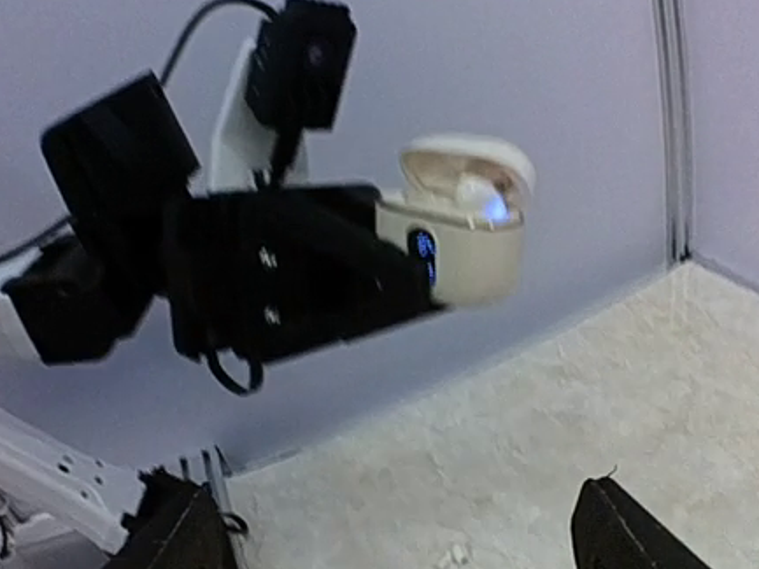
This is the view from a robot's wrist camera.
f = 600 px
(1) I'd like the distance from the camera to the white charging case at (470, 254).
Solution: 17.1 cm
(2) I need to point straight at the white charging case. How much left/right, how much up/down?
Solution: 2.2 cm to the right, then 0.4 cm up
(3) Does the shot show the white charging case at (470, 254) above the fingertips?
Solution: yes
